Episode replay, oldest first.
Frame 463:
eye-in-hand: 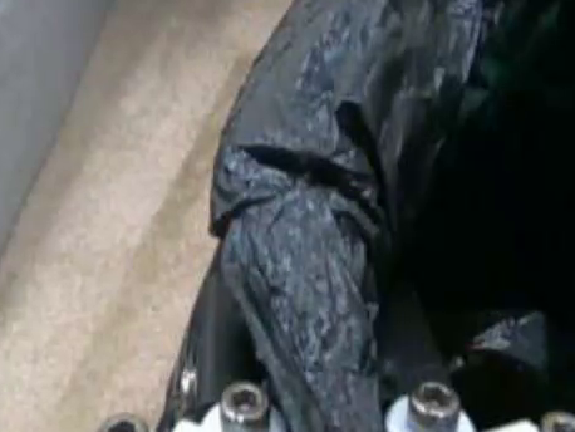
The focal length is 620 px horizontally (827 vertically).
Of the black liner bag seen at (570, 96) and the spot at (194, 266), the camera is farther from the spot at (194, 266).
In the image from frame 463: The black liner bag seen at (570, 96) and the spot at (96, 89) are 29.6in apart.
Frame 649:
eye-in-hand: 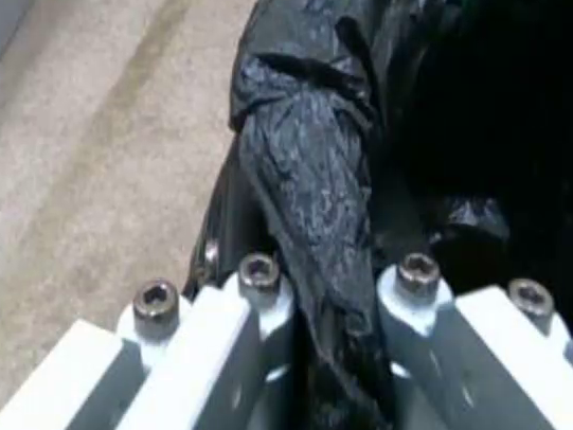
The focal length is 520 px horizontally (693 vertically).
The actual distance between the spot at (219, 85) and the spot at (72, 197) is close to 8.3in.
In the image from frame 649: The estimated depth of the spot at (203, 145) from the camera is 23.5in.
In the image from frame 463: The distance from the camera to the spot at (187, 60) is 34.1in.
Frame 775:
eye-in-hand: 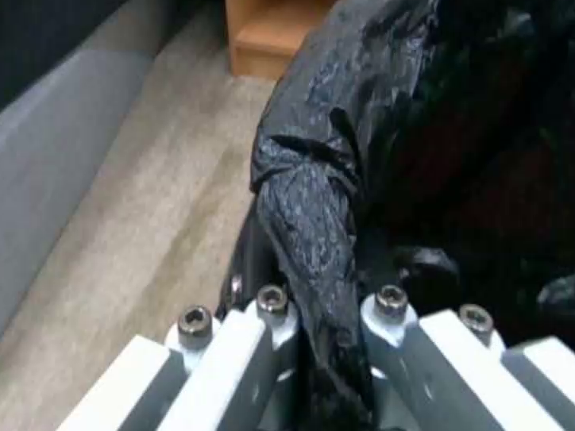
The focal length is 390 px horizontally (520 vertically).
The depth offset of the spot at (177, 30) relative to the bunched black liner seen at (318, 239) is 35.5in.
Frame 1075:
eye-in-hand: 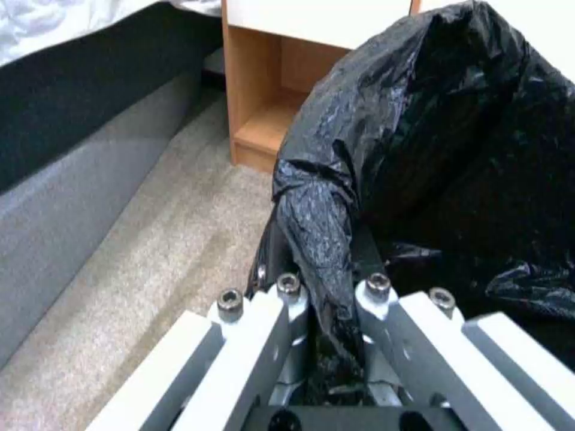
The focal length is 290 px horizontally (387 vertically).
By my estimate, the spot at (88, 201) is 21.7in from the camera.
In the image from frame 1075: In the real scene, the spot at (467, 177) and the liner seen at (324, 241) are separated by 5.5in, point to point.
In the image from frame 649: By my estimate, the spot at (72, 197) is 21.6in from the camera.
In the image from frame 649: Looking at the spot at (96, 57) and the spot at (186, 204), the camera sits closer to the spot at (186, 204).
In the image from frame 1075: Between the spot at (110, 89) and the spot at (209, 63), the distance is 23.8in.
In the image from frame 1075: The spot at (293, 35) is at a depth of 22.7in.
